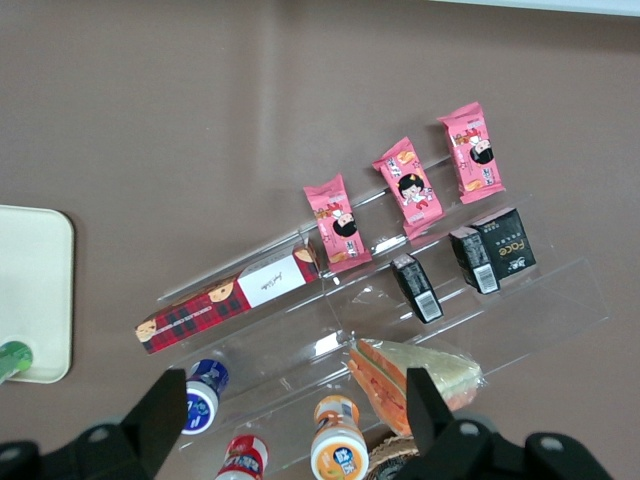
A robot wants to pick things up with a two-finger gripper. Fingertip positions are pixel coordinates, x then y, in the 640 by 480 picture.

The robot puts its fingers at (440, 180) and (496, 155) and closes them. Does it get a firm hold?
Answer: Yes

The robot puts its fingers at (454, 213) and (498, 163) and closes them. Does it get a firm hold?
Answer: No

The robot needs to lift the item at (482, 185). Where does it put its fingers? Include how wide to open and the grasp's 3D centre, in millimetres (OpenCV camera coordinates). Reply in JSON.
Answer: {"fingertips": [[435, 164], [494, 147]], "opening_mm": 83, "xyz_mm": [191, -116, 522]}

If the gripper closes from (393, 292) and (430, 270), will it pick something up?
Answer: Yes

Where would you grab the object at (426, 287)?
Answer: [[395, 297], [434, 277]]

